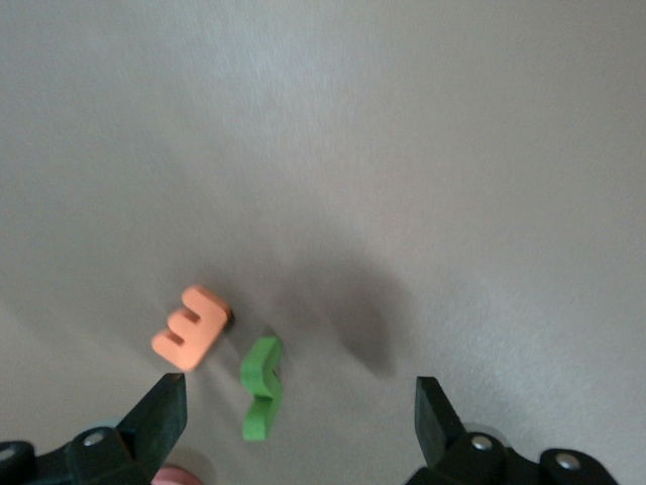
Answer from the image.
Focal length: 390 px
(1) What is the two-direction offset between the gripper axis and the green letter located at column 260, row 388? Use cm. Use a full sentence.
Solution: Pointing the fingers straight at the green letter located at column 260, row 388 calls for a shift of 1.4 cm to the left and 1.2 cm up.
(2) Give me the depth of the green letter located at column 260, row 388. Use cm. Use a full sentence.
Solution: The z-distance from the camera to the green letter located at column 260, row 388 is 14.3 cm.
